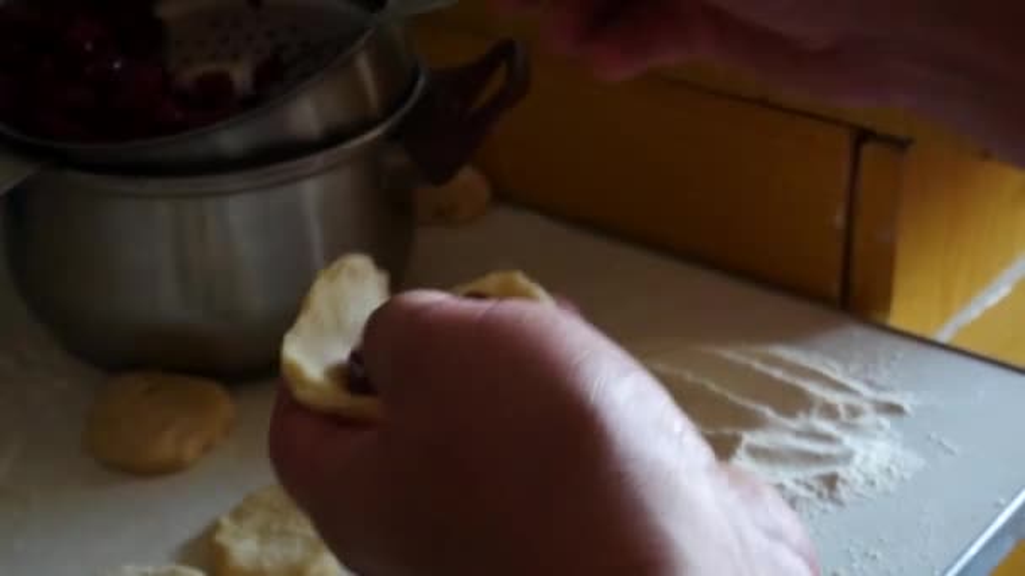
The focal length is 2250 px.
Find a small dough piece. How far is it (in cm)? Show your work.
Location: (334, 337)
Endpoints: (317, 410), (351, 255)
Size in the image = √((351 − 317)² + (410 − 255)²) = 159 px
Actual size ≈ 6.1 cm
Depth = focal length × actual size ÷ size in the image = 2250 × 6.1 ÷ 159 = 86.3 cm
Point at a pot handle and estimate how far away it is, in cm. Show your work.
Location: (462, 110)
Endpoints: (415, 164), (521, 42)
Size in the image = √((521 − 415)² + (164 − 42)²) = 162 px
Actual size ≈ 7.3 cm
Depth = focal length × actual size ÷ size in the image = 2250 × 7.3 ÷ 162 = 101.4 cm
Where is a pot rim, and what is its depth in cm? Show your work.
Location: (246, 174)
Endpoints: (27, 191), (422, 96)
Size in the image = √((422 − 27)² + (191 − 96)²) = 406 px
Actual size ≈ 17.3 cm
Depth = focal length × actual size ÷ size in the image = 2250 × 17.3 ÷ 406 = 95.9 cm
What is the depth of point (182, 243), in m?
0.976
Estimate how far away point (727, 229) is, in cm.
109.2
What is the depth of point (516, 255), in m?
1.135
